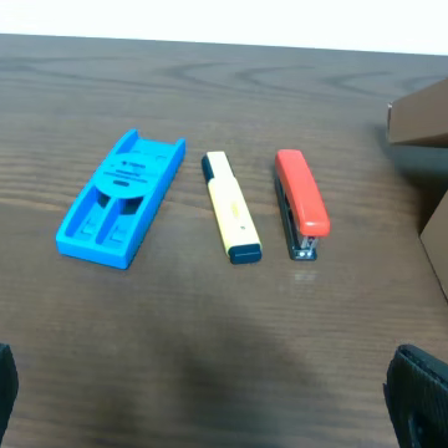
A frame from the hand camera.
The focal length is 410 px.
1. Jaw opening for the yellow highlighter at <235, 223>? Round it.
It's about 0.02 m across.
